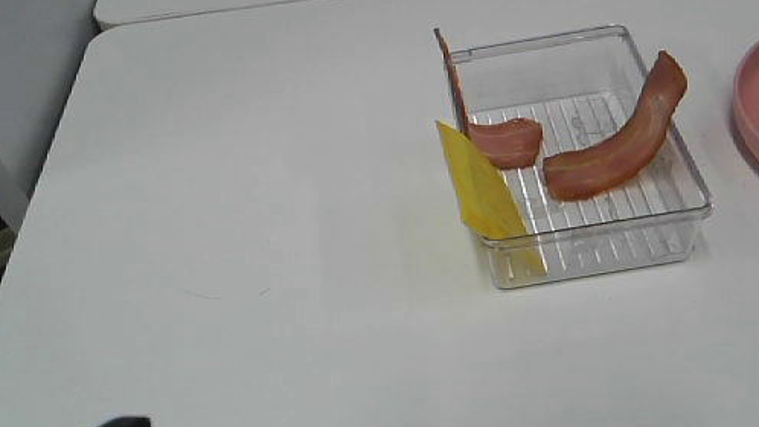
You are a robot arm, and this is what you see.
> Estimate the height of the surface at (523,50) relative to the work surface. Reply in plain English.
The surface at (523,50) is 4.4 centimetres above the work surface.
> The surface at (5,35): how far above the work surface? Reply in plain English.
The surface at (5,35) is 6.7 centimetres above the work surface.
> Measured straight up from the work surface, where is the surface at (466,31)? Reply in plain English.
Measured up from the work surface, the surface at (466,31) is at 0.0 centimetres.
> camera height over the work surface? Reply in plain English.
The camera is 35.8 centimetres above the work surface.
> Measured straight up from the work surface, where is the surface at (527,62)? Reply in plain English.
Measured up from the work surface, the surface at (527,62) is at 3.4 centimetres.
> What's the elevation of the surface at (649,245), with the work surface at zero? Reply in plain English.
Measured up from the work surface, the surface at (649,245) is at 1.7 centimetres.
